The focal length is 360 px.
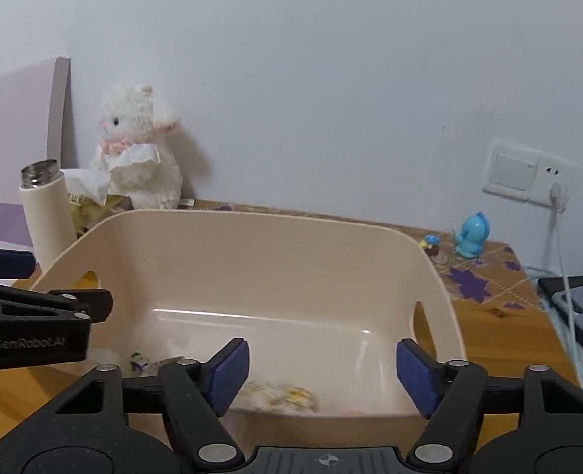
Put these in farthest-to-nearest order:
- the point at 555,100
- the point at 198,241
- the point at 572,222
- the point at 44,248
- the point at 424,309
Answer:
the point at 572,222, the point at 555,100, the point at 44,248, the point at 198,241, the point at 424,309

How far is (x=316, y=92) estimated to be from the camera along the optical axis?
0.532 m

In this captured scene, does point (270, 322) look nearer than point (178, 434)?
No

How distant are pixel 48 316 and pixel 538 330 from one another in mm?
479

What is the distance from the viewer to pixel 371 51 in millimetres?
485

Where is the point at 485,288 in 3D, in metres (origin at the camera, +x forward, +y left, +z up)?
(0.446, -0.262, -0.068)

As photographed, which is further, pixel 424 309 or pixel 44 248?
pixel 44 248

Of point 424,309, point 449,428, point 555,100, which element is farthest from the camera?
point 555,100

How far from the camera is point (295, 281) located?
1.160 ft

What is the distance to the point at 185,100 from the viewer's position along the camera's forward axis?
575mm

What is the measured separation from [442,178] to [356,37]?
0.260 meters

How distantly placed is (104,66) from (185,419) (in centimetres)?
69.6

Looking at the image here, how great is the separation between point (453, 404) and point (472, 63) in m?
0.541

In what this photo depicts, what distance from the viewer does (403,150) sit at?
0.545m

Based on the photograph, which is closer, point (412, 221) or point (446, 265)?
point (446, 265)

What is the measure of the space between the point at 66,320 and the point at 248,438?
0.336 ft

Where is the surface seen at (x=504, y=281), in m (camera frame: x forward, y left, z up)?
(0.463, -0.306, -0.061)

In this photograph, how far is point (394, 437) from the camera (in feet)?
0.529

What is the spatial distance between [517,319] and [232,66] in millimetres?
550

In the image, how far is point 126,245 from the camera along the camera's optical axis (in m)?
0.342

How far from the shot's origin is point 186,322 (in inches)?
14.53

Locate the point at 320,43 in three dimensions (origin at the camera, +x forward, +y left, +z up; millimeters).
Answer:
(495, -37, 289)

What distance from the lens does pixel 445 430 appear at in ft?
0.198
